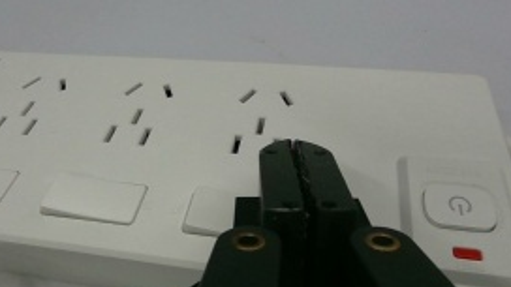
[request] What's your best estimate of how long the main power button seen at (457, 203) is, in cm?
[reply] 1.8 cm
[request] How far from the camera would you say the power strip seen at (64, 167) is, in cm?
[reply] 12.9 cm
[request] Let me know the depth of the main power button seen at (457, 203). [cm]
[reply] 10.7 cm
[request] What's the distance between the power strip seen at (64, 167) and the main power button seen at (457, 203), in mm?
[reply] 116 mm
